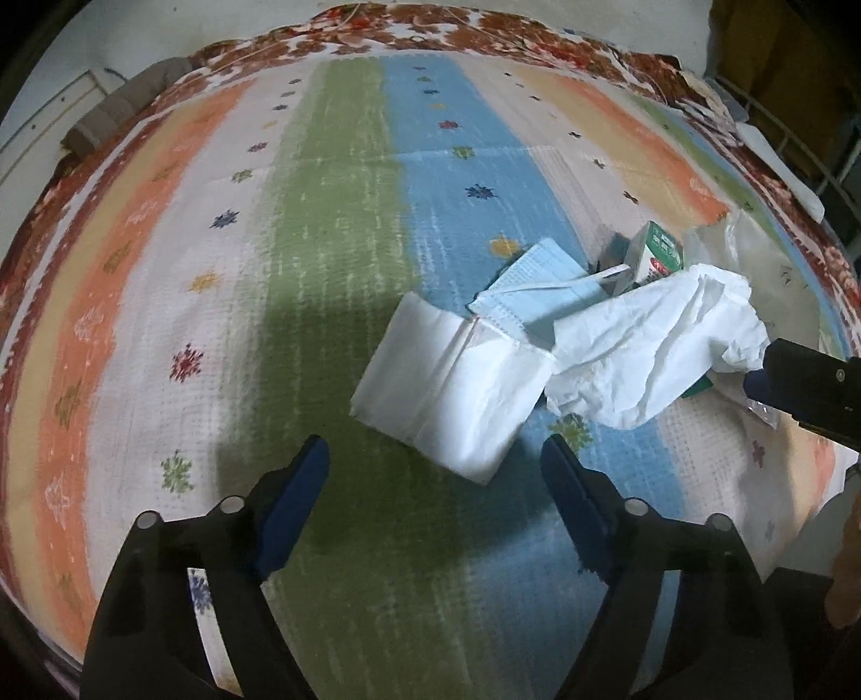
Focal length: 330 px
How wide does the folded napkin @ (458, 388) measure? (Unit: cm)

Approximately 7.0 cm.

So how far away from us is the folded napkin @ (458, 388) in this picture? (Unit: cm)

Somewhere near 13.3 cm.

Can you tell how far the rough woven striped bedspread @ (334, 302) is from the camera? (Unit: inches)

The rough woven striped bedspread @ (334, 302) sits about 6.6 in away.

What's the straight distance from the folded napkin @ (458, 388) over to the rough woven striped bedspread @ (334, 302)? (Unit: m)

That's roughly 0.082 m.

